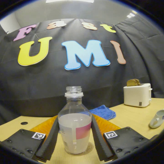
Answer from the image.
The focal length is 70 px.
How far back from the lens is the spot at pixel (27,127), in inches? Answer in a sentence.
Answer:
The z-distance from the camera to the spot at pixel (27,127) is 10 in.
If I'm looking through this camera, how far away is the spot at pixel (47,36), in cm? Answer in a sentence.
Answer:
Relative to the camera, the spot at pixel (47,36) sits at a depth of 51 cm.
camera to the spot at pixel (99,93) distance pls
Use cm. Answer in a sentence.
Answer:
The camera sees the spot at pixel (99,93) at a depth of 52 cm.
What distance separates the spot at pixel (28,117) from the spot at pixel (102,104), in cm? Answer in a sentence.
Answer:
A string stretched from the spot at pixel (28,117) to the spot at pixel (102,104) would measure 62 cm.
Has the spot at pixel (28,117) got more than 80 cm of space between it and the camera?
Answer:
no
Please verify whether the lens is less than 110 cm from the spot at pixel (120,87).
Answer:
yes
